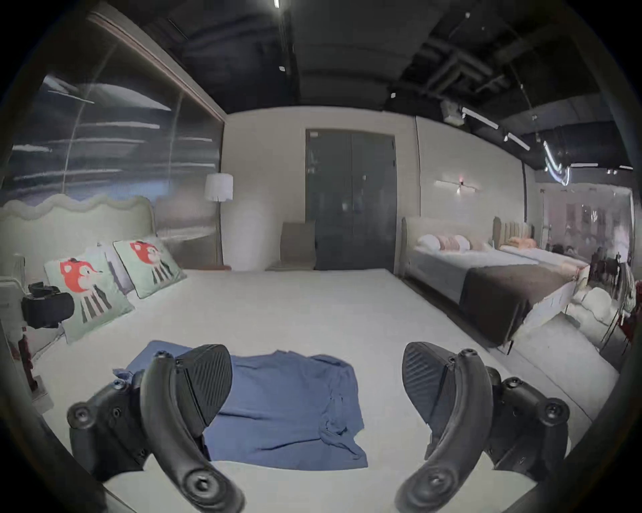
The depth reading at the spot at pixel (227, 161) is 2.57 meters.
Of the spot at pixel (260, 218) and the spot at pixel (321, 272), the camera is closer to the spot at pixel (321, 272).
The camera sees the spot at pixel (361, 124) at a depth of 2.52 meters.
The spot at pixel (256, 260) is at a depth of 2.85 meters.
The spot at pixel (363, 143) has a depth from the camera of 2.60 meters.
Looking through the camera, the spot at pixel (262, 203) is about 2.72 meters away.
